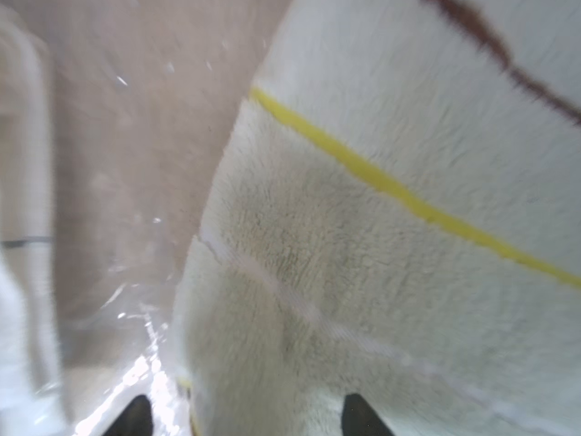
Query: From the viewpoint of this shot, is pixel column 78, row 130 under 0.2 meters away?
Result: yes
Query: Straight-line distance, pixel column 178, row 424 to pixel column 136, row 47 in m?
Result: 0.148
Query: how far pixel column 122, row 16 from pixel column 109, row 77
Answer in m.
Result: 0.022
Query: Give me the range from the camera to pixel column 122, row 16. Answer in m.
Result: 0.116
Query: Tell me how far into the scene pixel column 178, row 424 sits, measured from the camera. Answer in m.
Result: 0.125
